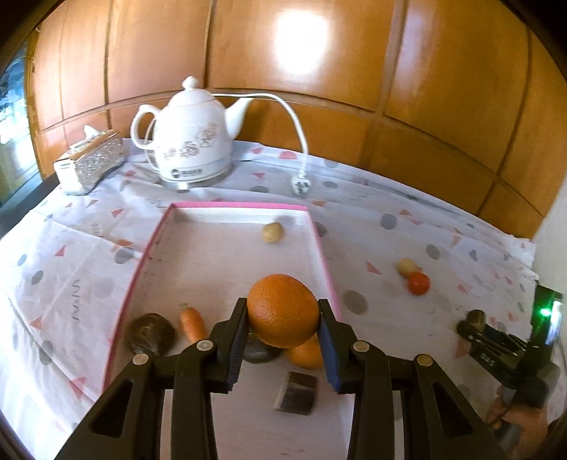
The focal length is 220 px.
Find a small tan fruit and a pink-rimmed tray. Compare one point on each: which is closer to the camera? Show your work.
Small tan fruit: pixel (272, 233), depth ≈ 25.2 cm
Pink-rimmed tray: pixel (149, 255), depth ≈ 20.4 cm
Depths: 20.4 < 25.2
Closer: pink-rimmed tray
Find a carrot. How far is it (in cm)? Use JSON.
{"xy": [192, 323], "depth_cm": 16.1}
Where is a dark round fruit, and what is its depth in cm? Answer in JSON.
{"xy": [151, 333], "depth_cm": 14.1}
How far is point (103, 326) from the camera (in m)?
0.156
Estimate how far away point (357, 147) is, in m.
0.419
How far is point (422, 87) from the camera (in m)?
0.284
